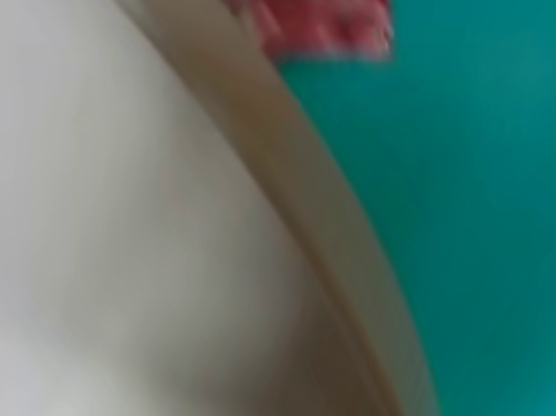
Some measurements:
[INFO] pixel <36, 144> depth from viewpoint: 150 mm.
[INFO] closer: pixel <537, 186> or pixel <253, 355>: Pixel <253, 355>.
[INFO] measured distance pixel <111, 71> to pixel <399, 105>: 186 mm.
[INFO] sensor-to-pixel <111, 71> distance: 135 mm.
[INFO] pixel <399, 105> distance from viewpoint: 302 mm.
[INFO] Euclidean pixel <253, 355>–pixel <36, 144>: 57 mm.
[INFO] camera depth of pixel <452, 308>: 309 mm.
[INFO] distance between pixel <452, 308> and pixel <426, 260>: 25 mm.
